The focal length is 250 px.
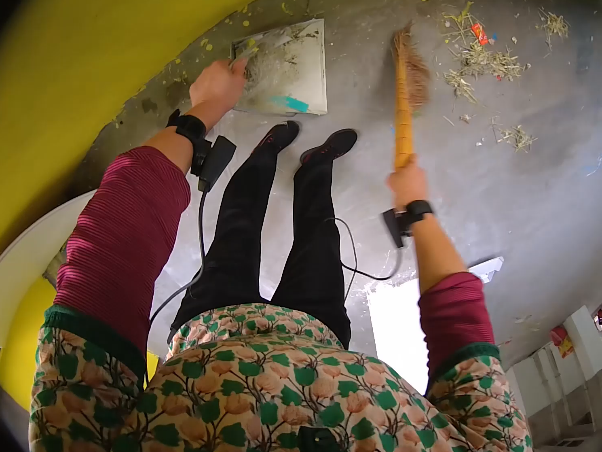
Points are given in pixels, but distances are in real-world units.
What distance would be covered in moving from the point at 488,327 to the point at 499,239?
4.400 feet

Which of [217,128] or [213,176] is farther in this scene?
[217,128]

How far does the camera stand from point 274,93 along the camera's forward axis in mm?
771

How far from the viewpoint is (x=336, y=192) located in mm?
1045

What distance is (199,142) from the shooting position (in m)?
0.27

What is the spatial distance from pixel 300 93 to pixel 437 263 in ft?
2.40

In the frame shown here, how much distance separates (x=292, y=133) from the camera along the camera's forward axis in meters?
0.84

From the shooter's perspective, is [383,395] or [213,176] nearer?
[383,395]

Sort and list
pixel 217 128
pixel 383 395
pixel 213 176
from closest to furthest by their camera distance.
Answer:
pixel 383 395 < pixel 213 176 < pixel 217 128

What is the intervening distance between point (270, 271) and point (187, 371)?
1.12 m

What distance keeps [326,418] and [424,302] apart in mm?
224

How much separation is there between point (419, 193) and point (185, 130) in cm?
39.8

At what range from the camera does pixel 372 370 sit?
0.19 metres

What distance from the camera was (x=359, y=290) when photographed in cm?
145.5

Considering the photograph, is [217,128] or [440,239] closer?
[440,239]

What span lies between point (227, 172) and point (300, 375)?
3.083 feet

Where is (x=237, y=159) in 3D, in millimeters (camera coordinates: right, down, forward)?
(-261, -270, 968)

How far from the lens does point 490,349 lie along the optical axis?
7.19 inches

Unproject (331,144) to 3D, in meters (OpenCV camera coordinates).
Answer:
(0.106, -0.295, 0.861)

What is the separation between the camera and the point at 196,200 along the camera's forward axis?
110.8 cm

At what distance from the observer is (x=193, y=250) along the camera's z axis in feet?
4.25

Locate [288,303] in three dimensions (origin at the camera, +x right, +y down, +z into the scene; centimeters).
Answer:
(-2.7, 16.0, 50.3)

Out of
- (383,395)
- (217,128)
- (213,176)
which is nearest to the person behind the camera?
(383,395)
